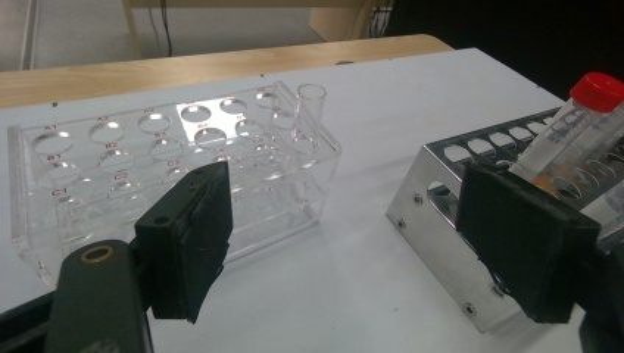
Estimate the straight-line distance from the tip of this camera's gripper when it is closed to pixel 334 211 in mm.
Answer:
138

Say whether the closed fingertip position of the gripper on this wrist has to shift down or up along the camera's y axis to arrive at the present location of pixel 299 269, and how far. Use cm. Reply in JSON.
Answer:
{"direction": "down", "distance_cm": 5.4}

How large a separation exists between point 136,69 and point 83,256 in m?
0.379

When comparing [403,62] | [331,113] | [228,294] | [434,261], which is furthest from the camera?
[403,62]

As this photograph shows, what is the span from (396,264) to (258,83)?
24.4 cm

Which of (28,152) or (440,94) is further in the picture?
(440,94)

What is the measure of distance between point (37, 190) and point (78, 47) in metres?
1.947

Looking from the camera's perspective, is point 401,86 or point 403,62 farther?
point 403,62

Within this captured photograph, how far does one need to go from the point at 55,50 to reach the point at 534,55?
205.2 cm

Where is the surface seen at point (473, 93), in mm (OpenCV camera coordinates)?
(216, -112, 427)

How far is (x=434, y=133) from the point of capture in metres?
0.347

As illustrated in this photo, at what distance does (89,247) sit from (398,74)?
42.8 centimetres

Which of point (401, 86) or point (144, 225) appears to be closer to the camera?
point (144, 225)

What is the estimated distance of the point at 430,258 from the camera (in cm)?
22.2

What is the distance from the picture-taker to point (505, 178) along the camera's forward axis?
84 millimetres

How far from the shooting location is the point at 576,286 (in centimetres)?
6.5

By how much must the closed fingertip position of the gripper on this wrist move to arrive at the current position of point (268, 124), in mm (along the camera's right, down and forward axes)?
(-36, -40, 84)

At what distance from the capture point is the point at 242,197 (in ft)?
0.575

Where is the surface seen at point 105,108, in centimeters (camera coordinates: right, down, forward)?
(-18.8, -6.2, 28.9)

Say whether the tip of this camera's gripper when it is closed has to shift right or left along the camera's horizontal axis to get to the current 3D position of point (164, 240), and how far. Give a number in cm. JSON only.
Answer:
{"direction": "left", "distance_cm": 3.9}

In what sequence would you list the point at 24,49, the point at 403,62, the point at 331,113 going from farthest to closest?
the point at 24,49 → the point at 403,62 → the point at 331,113

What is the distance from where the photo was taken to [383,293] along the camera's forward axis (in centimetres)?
20.8

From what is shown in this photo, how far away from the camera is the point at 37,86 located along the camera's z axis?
1.066 feet

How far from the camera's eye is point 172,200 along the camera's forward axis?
2.91 inches

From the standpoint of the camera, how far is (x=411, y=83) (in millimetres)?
419

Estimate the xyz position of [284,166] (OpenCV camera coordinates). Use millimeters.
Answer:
(-15, -5, 177)

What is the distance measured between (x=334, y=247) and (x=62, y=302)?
187mm
